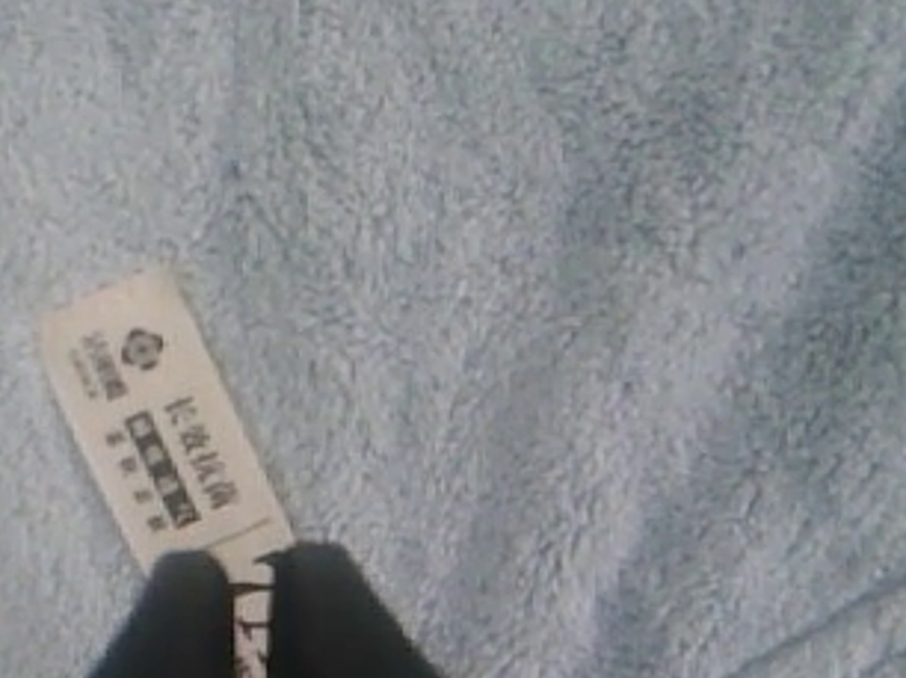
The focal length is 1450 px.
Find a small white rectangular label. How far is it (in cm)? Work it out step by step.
Pixel: (140, 404)
Endpoints: (116, 520), (253, 455)
Size in the image = √((253 − 116)² + (520 − 455)²) = 152 px
Real size ≈ 2.0 cm
Distance from the camera = focal length × real size / size in the image = 1450 × 2.0 / 152 = 19.1 cm
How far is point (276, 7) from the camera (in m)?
0.187
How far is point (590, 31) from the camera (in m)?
0.186
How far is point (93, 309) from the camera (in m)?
0.190
